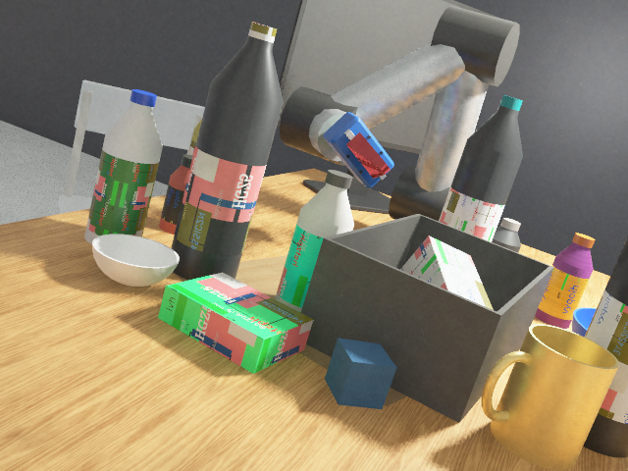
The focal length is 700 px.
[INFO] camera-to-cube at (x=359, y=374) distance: 25.9 in
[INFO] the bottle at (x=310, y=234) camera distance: 31.7 in
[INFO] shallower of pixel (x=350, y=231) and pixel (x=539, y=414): pixel (x=539, y=414)
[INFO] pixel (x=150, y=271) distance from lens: 29.9 in
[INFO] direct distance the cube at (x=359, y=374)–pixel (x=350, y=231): 7.9 in
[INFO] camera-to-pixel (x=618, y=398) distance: 27.8 in
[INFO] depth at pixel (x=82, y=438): 20.1 in
